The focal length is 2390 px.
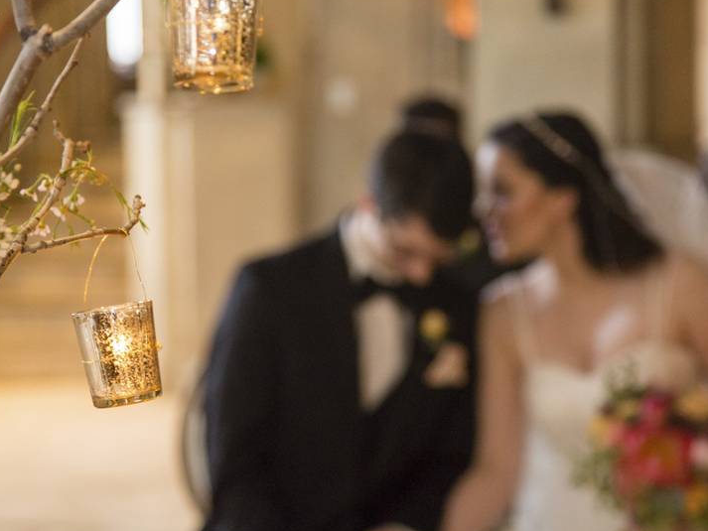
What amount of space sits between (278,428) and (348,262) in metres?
0.46

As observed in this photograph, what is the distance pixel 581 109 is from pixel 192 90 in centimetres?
1314

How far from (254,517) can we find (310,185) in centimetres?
1489

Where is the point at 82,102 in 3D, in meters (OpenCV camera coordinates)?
(-2.58, -1.55, 22.82)

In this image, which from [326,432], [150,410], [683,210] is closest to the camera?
[326,432]

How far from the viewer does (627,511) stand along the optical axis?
15.5ft

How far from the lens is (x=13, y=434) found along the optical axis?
46.2 ft

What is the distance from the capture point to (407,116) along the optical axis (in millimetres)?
9109

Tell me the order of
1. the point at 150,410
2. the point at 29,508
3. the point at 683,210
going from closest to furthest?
the point at 683,210 → the point at 29,508 → the point at 150,410

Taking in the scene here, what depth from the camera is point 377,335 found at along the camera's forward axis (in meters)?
5.41

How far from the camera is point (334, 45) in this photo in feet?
64.2

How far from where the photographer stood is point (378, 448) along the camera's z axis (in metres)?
5.26

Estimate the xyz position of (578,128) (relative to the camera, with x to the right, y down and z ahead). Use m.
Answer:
(0.51, -0.31, 5.47)

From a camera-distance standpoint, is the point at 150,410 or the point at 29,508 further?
the point at 150,410

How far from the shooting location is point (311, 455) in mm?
5059

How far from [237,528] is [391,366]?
75 centimetres

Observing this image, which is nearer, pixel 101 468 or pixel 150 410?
pixel 101 468

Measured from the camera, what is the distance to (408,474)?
531 centimetres

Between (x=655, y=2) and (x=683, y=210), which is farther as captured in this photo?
(x=655, y=2)

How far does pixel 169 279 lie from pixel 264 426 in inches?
495

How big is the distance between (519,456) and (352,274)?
71cm

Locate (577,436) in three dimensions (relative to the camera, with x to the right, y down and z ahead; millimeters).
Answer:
(539, 412, 5765)

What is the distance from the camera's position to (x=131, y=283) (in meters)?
18.6
